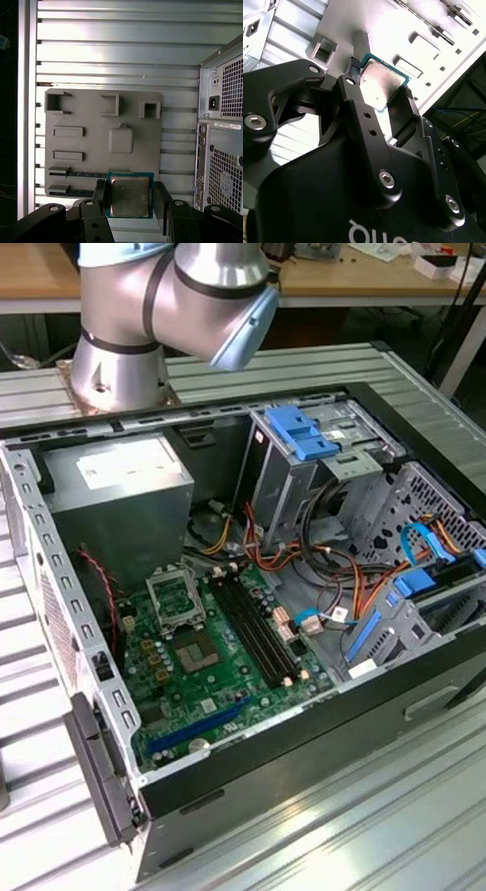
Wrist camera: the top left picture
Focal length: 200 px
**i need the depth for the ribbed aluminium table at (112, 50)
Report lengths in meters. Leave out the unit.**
0.377

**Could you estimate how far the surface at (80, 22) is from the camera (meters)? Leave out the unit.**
0.377

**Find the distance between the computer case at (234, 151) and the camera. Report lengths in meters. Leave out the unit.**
0.239

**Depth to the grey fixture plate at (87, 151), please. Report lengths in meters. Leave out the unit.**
0.379

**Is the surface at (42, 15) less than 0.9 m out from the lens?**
Yes.

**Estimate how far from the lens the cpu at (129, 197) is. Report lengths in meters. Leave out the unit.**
0.153

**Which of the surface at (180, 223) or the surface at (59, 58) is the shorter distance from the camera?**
surface at (180, 223)

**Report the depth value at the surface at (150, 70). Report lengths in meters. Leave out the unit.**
0.375

